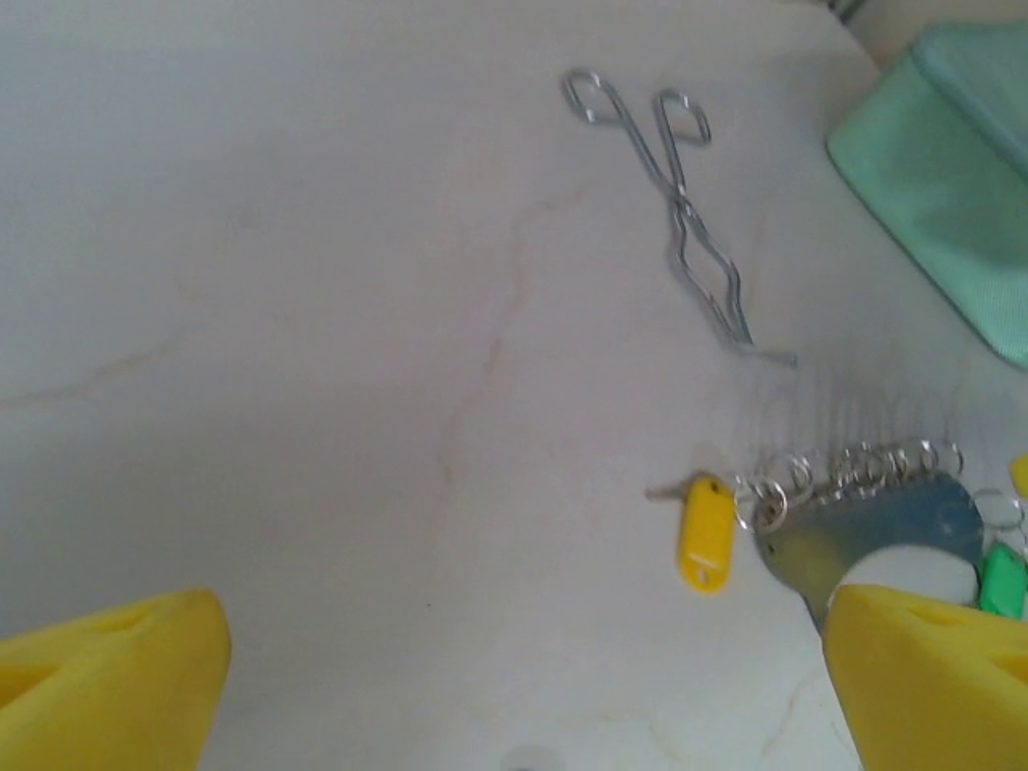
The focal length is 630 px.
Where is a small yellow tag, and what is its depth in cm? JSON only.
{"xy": [709, 509], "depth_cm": 25.9}
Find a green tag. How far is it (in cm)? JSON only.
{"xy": [1004, 577], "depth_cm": 30.4}
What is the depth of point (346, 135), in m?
0.298
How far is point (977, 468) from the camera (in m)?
0.347
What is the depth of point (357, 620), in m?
0.197
